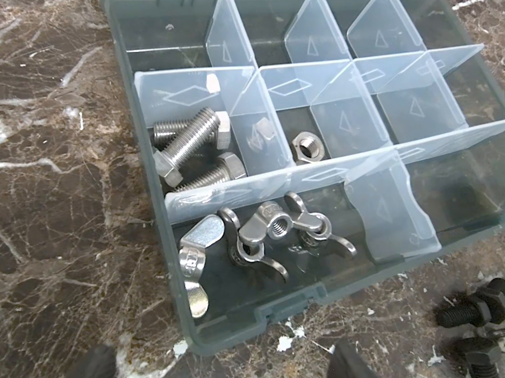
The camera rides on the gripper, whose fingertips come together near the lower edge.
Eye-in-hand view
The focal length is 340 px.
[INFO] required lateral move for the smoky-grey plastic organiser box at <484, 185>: Right.
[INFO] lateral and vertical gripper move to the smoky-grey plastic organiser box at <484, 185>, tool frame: Right by 23.4 cm, down by 5.6 cm.
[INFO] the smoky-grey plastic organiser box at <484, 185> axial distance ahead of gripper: 19.8 cm.
